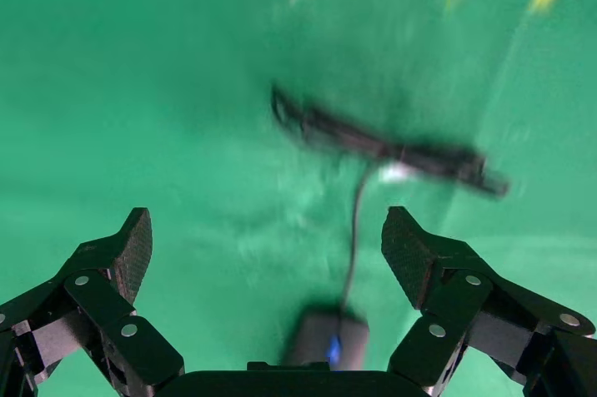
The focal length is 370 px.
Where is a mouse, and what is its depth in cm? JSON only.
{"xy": [330, 336], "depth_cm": 26.8}
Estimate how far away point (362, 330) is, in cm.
26.9
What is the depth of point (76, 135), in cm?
19.9
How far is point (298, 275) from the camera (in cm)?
24.6
